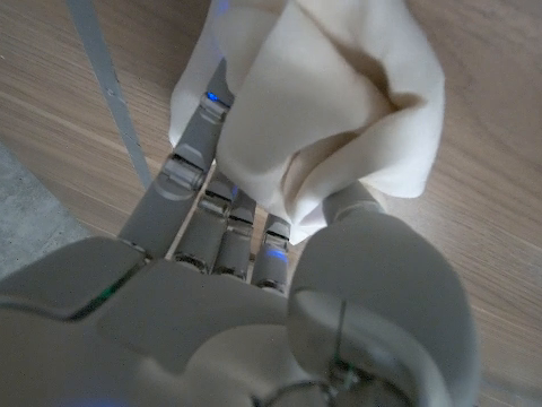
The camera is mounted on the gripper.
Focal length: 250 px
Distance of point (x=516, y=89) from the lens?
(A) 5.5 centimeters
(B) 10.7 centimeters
B
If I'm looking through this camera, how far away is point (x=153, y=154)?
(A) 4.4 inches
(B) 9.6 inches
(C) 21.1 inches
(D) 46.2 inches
B
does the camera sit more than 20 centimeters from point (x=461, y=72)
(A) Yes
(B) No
B
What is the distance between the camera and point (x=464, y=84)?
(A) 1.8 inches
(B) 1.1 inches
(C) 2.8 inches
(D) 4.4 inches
D
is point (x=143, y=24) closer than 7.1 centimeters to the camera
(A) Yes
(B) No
B
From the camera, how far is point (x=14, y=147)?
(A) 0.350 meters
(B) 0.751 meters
A
